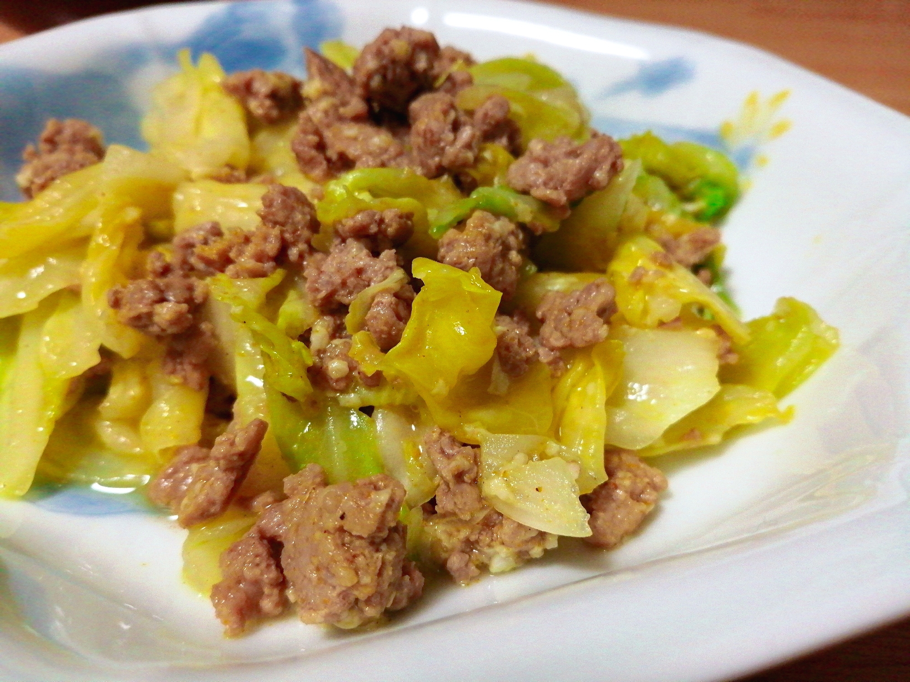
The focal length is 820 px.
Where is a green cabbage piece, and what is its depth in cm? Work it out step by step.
Location: (717, 418)
Endpoints: (637, 453), (773, 396)
Apparent size = √((773 − 637)² + (453 − 396)²) = 147 px
Physical size ≈ 3.1 cm
Distance from the camera = focal length × physical size / apparent size = 820 × 3.1 / 147 = 17.3 cm
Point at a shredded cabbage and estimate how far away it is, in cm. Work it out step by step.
Location: (197, 120)
Endpoints: (177, 53), (214, 173)
Apparent size = √((214 − 177)² + (173 − 53)²) = 126 px
Physical size ≈ 3.2 cm
Distance from the camera = focal length × physical size / apparent size = 820 × 3.2 / 126 = 20.8 cm
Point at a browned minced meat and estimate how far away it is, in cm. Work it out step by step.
Location: (326, 553)
Endpoints: (212, 591), (405, 529)
Apparent size = √((405 − 212)² + (591 − 529)²) = 203 px
Physical size ≈ 3.5 cm
Distance from the camera = focal length × physical size / apparent size = 820 × 3.5 / 203 = 14.1 cm
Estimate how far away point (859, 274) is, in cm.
17.2
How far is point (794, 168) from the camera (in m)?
0.20
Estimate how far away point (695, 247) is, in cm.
19.9
